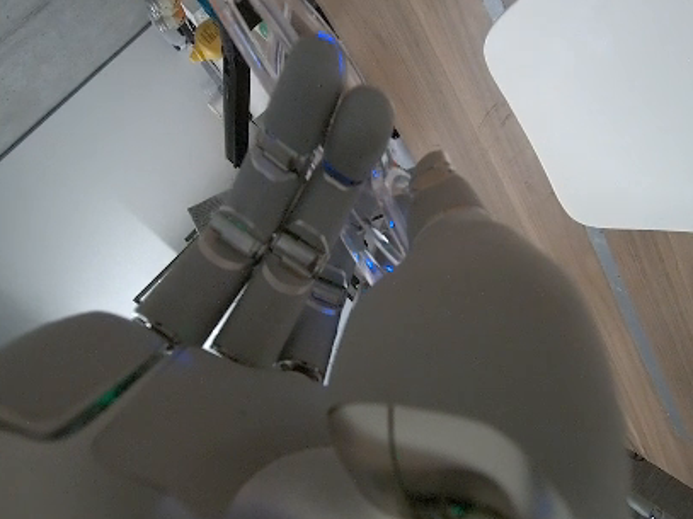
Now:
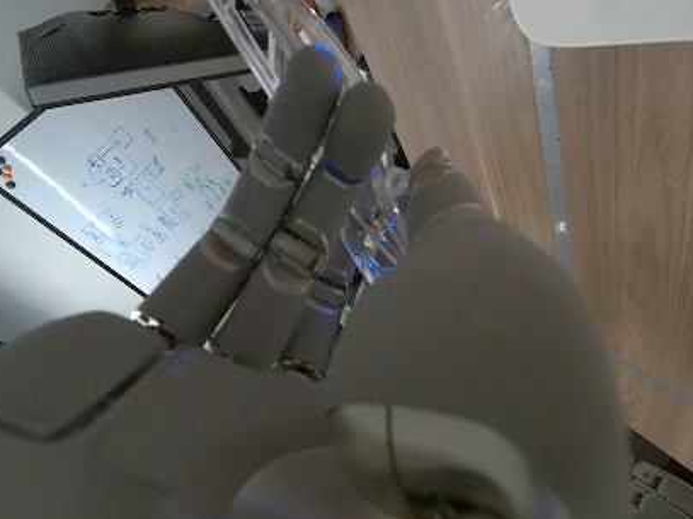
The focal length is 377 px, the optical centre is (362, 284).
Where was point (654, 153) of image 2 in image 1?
out of view
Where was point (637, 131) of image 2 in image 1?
[684, 276]
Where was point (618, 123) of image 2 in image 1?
[667, 269]
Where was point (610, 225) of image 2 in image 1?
[685, 341]
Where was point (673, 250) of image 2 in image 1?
out of view
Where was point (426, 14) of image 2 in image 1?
[496, 192]
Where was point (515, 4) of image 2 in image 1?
[563, 203]
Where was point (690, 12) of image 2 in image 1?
[692, 219]
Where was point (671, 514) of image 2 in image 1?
out of view
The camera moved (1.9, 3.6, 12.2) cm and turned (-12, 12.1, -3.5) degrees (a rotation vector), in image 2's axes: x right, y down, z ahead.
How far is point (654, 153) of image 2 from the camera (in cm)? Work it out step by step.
Same point in image 1: out of view, so can't triangulate
Depth: about 28.8 cm
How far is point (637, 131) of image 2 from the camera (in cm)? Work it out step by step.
Same point in image 1: (684, 276)
Lens distortion: small, but non-square pixels can throw off triangulation
Depth: about 28.6 cm
